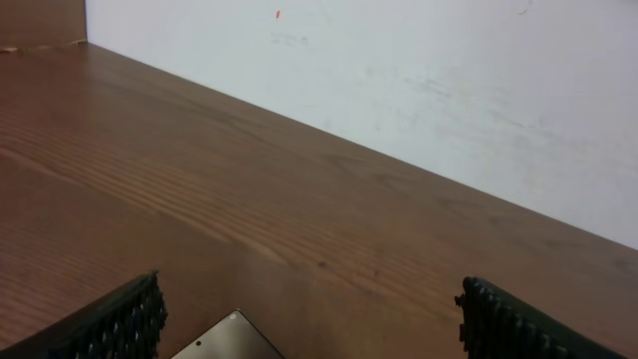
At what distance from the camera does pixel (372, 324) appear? 11.6 in
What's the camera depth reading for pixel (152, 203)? 12.9 in
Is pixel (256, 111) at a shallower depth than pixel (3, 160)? no
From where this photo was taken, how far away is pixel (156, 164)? 15.0 in
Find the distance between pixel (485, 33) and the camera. 19.9 in
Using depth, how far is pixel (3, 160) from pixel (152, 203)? 5.7 in
